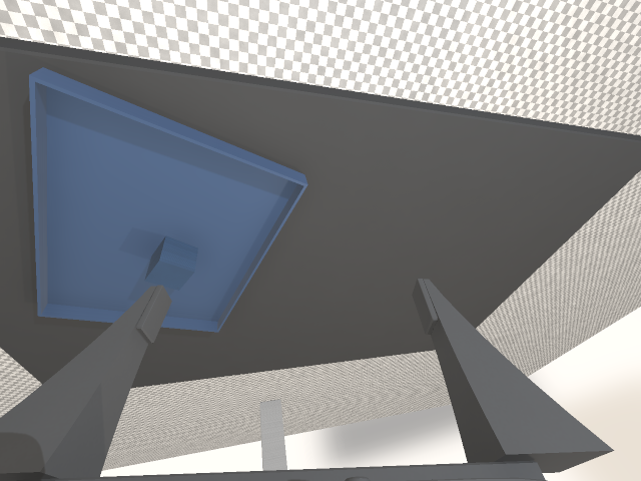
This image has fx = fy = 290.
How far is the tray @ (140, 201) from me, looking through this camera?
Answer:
0.299 m
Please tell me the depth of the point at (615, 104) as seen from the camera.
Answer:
1.260 m
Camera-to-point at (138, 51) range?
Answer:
0.804 m
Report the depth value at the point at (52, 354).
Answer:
0.451 m
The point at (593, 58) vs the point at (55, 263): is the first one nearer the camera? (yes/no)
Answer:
No
